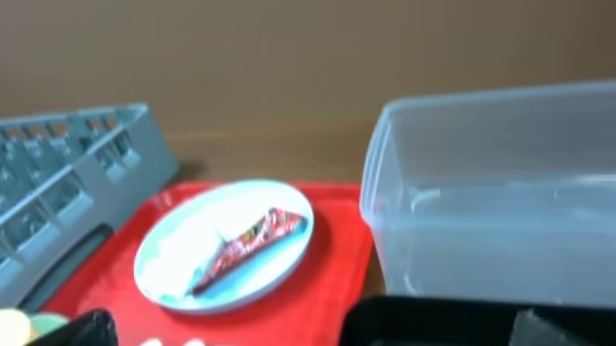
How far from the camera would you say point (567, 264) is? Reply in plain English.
In this image, the depth of point (567, 264) is roughly 24.1 cm.
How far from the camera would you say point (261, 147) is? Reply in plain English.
In this image, the depth of point (261, 147) is roughly 62.2 cm.
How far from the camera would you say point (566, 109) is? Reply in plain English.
In this image, the depth of point (566, 109) is roughly 35.7 cm.
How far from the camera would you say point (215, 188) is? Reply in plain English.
In this image, the depth of point (215, 188) is roughly 51.4 cm.
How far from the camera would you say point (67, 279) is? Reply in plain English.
In this image, the depth of point (67, 279) is roughly 42.4 cm.
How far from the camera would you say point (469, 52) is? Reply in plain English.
In this image, the depth of point (469, 52) is roughly 54.4 cm.
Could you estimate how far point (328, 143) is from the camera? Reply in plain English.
Seen from the camera, point (328, 143) lies at a depth of 58.6 cm.
